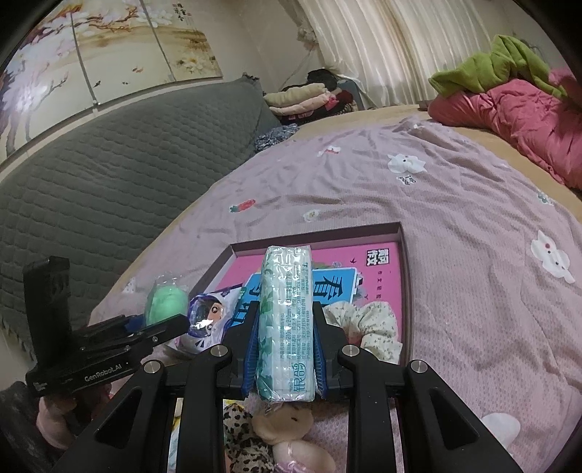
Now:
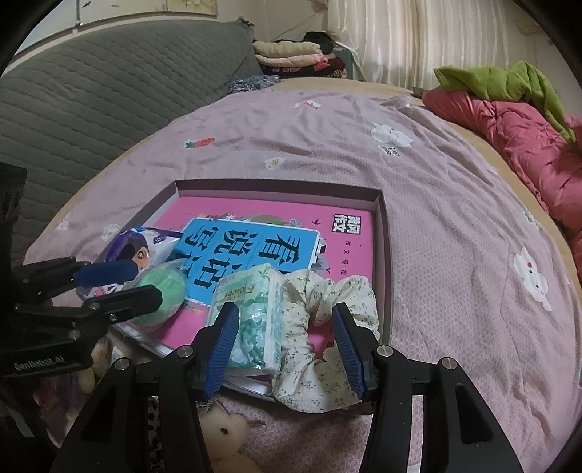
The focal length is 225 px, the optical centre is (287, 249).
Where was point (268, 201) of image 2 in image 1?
[312, 250]
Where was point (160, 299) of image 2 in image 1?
moved
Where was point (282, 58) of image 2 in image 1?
[294, 105]
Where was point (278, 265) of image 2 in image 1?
[327, 300]
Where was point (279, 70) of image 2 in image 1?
[294, 117]
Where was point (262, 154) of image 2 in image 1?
[299, 209]
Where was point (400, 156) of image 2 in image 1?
[416, 182]
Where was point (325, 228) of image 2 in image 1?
[360, 264]
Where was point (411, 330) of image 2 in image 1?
[437, 330]
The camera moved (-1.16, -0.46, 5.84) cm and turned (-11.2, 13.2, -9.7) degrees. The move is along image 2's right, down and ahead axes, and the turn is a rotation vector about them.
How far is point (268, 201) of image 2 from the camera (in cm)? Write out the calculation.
In image 1: (312, 250)
Lens distortion: small
With the camera's turn undone = (312, 250) rotated by (11.2, -13.2, 9.7) degrees = (263, 205)
Parallax in x = 263 - 268 = -5 px, too small to triangulate
Depth: about 28.7 cm
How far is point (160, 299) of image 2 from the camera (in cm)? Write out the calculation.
In image 1: it moved, so can't triangulate
Depth: about 13.2 cm
